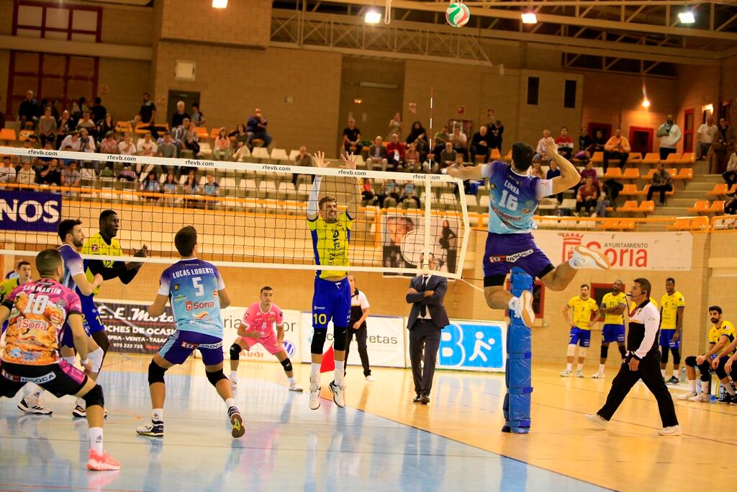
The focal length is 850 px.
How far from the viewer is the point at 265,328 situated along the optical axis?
14.2m

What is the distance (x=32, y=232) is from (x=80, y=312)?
14394mm

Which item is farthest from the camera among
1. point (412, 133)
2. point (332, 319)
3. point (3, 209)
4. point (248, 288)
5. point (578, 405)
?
point (412, 133)

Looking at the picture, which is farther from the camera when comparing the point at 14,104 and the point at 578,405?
the point at 14,104

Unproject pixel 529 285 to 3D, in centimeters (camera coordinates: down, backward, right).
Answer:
(46, -979, 185)

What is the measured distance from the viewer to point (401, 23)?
107ft

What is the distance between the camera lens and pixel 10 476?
20.5 ft

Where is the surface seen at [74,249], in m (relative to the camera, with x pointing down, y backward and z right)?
(0.04, -8.89, -3.08)

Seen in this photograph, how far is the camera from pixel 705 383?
52.6ft

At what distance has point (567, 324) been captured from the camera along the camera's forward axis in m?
24.6

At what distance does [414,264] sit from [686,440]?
8968 millimetres

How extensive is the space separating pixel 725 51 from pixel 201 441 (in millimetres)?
30998

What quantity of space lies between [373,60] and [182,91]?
7605 millimetres

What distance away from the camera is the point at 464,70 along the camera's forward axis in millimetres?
33094

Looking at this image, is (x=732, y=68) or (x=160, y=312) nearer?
(x=160, y=312)

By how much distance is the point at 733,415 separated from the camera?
45.5 feet

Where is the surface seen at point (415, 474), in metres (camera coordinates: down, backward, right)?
(1.93, -7.18, 0.40)

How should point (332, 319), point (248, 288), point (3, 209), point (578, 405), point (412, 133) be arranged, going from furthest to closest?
point (412, 133) → point (248, 288) → point (3, 209) → point (578, 405) → point (332, 319)

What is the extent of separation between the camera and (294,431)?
9.10 m

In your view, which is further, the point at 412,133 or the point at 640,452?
the point at 412,133

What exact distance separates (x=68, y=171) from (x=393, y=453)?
55.8 feet

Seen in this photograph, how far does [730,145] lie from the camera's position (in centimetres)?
2833

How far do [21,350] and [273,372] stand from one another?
10715 mm
